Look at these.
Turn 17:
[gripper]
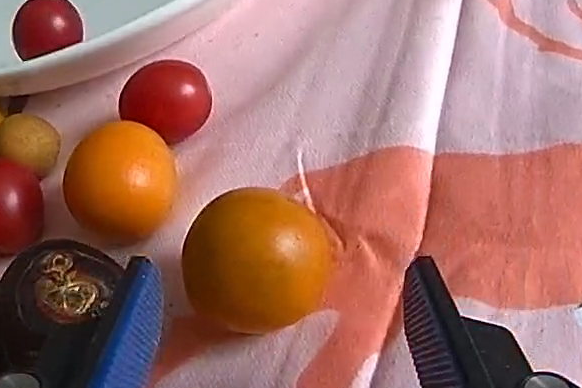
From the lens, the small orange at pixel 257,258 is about 5.6 inches away.
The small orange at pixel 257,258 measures 1.5 inches across.
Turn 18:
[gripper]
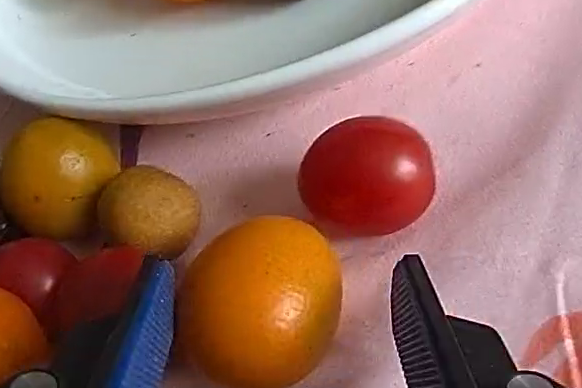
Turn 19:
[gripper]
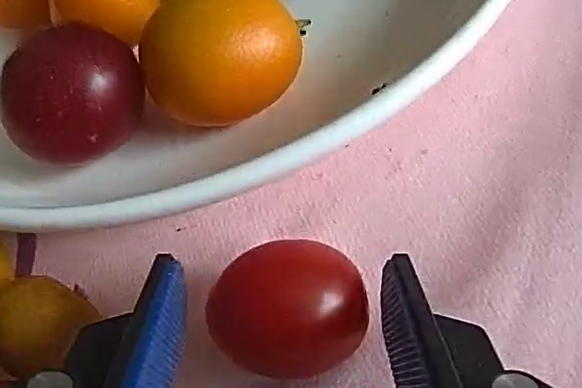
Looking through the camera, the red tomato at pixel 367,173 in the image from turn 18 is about 5.5 inches away.
